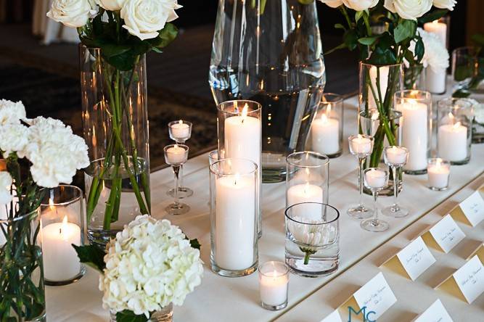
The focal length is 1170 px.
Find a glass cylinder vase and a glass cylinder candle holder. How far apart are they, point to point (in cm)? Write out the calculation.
Glass cylinder vase: at (114, 143), depth ≈ 205.6 cm
Glass cylinder candle holder: at (242, 136), depth ≈ 211.7 cm
Gap in the image plane ≈ 22.5 cm
Depth gap = 211.7 − 205.6 = 6.1 cm
Distance = √(gap in the image plane² + depth gap²) = √(22.5² + 6.1²) = 23.3 cm
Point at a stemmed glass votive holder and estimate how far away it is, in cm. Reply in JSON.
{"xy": [361, 154], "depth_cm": 224.7}
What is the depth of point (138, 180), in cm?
206.9
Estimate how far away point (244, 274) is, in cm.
199.2
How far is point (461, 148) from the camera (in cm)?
252.2
